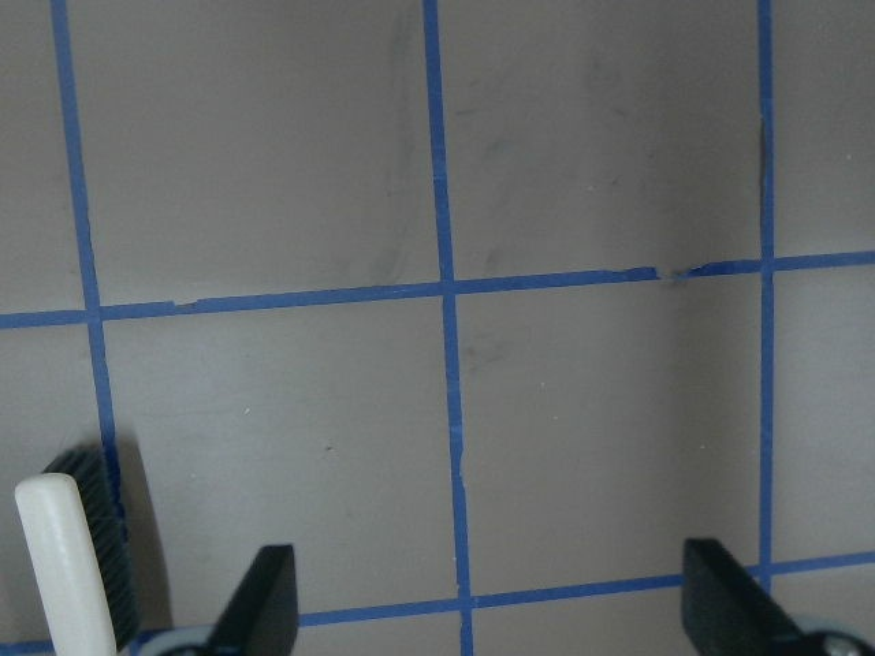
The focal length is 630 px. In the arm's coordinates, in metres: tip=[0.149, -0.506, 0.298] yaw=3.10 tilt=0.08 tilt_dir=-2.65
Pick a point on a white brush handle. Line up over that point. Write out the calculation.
White brush handle: pixel (47, 498)
Where the gripper would land: (430, 387)
Gap right in the picture: about -0.242 m
Gap up in the picture: about -0.053 m
Picture right, in the arm's axes = (cos(yaw), sin(yaw)) = (cos(3.10), sin(3.10)) = (-0.999, 0.042)
Picture up, in the arm's axes = (-sin(yaw), cos(yaw)) = (-0.042, -0.999)
Move = gap right * picture right + gap up * picture up = -0.242 * (-0.999, 0.042) + (-0.053) * (-0.042, -0.999) = (0.244, 0.043) m
Goal = tip + move = (0.149, -0.506) + (0.244, 0.043) = (0.393, -0.463) m
Length of the move = sqrt(0.244^2 + 0.043^2) = 0.248 m
Lined up before the move (within 0.02 m)? 0.248 >= 0.02, so no
